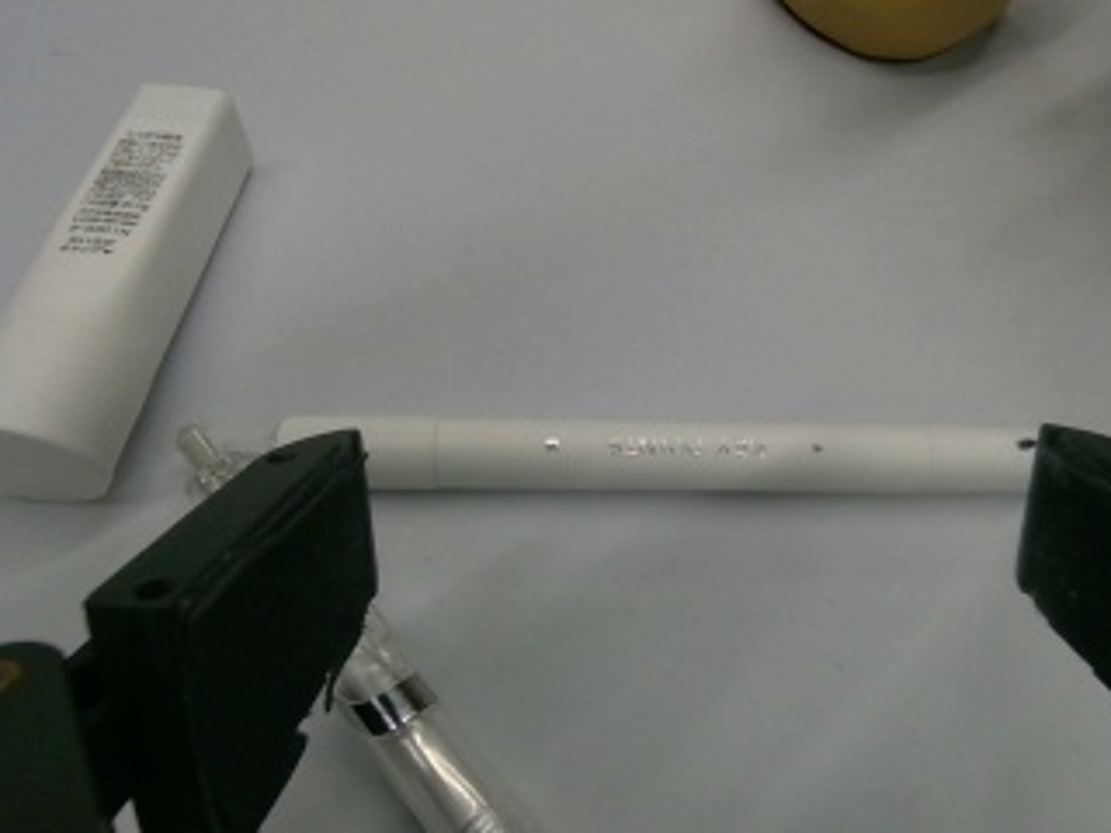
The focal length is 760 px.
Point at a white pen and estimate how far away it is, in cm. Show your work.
Pixel: (647, 456)
Opposite edges: (655, 490), (656, 424)
Apparent size = √((656 - 655)² + (490 - 424)²) = 66 px
Real size ≈ 1.2 cm
Depth = focal length × real size / apparent size = 760 × 1.2 / 66 = 13.8 cm
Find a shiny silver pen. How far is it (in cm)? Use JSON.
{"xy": [407, 730], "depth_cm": 11.4}
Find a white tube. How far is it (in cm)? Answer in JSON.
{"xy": [95, 286], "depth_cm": 12.8}
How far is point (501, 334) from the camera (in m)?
0.157
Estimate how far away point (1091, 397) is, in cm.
16.3
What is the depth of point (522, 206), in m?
0.178
